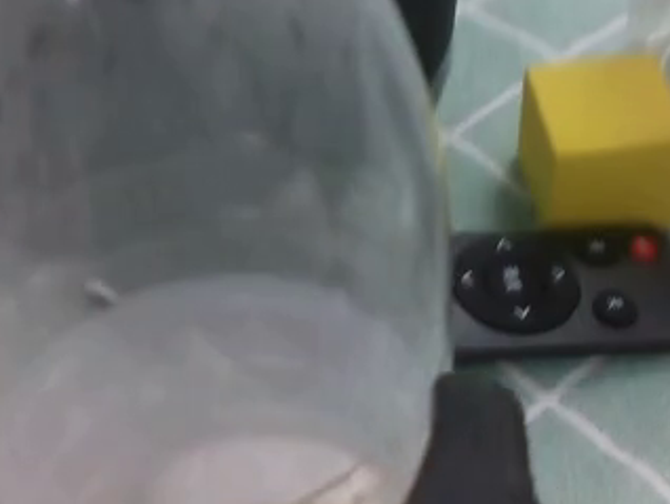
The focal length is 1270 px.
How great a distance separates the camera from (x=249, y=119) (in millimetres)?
119

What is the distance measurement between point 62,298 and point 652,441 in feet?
0.678

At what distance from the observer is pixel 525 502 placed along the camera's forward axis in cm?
8.4

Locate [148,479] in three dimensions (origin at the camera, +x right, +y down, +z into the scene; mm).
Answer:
(-20, 24, 136)

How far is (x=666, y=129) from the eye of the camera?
32.3 centimetres

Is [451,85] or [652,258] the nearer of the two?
[652,258]

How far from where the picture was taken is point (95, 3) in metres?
0.107

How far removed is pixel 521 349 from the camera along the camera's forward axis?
30.8 cm

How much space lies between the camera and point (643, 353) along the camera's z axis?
31.4 cm

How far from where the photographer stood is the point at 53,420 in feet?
0.435

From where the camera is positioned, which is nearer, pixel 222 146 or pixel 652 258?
pixel 222 146

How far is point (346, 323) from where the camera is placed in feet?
0.453

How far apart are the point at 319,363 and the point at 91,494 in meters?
0.028

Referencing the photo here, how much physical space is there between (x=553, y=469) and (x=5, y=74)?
0.058m

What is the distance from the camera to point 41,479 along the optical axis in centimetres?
13.7

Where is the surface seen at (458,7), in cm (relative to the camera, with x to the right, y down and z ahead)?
(4.1, -8.1, 41.9)

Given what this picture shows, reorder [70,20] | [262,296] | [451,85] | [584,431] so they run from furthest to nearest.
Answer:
[451,85] → [584,431] → [262,296] → [70,20]

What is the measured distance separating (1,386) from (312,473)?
0.035 m

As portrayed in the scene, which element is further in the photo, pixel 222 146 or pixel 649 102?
pixel 649 102

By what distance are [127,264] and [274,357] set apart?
0.019 metres

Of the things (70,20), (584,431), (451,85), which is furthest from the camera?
(451,85)

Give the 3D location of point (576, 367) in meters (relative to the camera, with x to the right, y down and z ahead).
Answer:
(0.059, 0.029, 0.315)
